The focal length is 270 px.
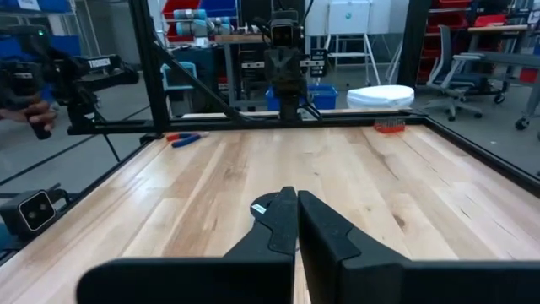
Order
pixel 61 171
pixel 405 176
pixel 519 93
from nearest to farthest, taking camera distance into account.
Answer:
1. pixel 405 176
2. pixel 61 171
3. pixel 519 93

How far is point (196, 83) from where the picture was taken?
2.351 feet

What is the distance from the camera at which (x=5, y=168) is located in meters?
2.502

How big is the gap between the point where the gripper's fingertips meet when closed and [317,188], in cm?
35.8

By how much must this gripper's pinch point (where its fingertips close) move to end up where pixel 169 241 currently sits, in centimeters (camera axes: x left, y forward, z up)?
(14.3, 24.3, -9.6)

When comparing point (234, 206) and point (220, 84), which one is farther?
point (220, 84)

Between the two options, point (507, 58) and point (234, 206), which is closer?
point (234, 206)

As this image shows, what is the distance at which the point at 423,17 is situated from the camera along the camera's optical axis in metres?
4.010

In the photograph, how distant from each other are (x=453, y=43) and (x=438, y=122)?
3.737 m

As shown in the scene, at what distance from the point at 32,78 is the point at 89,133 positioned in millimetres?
288

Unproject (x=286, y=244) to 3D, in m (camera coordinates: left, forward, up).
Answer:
(-0.004, 0.063, -0.021)

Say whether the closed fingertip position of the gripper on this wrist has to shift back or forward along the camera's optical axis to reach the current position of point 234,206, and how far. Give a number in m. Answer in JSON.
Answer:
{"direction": "forward", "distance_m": 0.311}

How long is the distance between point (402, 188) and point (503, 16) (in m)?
4.159

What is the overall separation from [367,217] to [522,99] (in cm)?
471.0

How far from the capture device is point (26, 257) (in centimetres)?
33.6

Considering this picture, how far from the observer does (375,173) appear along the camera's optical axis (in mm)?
496

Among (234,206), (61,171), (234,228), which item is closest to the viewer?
(234,228)

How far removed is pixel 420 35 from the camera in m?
4.083

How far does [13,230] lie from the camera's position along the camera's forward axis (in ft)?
1.166

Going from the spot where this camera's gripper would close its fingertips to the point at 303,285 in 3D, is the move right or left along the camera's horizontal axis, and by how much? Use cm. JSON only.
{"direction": "right", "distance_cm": 2.3}

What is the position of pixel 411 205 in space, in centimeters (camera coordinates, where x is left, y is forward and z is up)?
(-20.8, 40.2, -7.7)

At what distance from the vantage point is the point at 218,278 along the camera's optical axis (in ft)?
0.115

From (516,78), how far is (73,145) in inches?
189.81

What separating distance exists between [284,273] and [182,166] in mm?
554

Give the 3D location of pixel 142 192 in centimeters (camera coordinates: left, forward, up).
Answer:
(22.3, 46.9, -6.8)

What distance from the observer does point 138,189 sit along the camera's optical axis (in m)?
0.478

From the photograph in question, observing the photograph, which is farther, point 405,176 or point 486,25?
point 486,25
